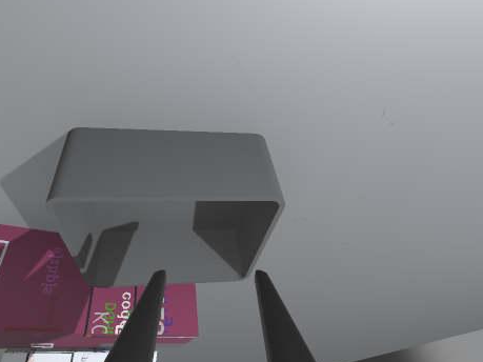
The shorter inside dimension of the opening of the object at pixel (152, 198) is 7 cm.
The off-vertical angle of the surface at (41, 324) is 0°.
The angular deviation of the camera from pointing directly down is 49°.
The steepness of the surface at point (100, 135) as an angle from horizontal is 90°.
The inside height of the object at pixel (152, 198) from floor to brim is 3 cm.
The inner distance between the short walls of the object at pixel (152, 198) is 8 cm.
